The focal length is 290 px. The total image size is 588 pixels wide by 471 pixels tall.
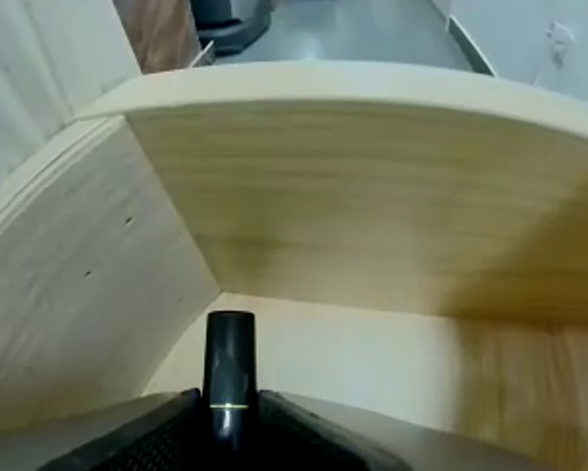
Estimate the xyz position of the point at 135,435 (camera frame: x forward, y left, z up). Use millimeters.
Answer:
(61, 41, -55)

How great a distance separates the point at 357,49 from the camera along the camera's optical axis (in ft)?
4.701

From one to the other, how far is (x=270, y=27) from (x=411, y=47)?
0.828 meters

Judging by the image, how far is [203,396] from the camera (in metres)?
0.096

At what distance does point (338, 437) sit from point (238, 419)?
0.142 feet

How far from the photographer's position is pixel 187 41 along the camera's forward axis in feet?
3.580

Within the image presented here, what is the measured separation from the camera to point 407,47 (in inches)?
58.09

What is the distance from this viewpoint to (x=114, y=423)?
0.062 meters

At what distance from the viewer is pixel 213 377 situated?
98 mm

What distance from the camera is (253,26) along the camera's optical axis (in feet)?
4.541

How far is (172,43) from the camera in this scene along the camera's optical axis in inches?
38.57

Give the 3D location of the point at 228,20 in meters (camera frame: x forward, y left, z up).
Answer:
(1.249, 0.281, 1.079)

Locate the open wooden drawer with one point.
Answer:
(428, 228)

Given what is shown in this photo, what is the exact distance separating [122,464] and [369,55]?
1723 millimetres

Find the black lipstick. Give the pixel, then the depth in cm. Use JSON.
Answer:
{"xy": [226, 392], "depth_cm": 9.7}
